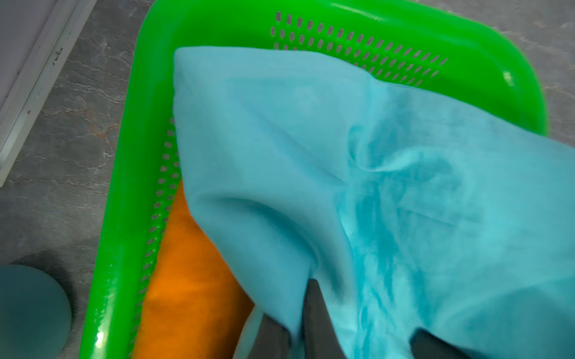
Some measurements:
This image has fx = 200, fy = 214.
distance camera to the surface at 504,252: 9.8 cm
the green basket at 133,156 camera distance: 10.9 cm
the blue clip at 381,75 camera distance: Not visible
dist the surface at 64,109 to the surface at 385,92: 28.9 cm
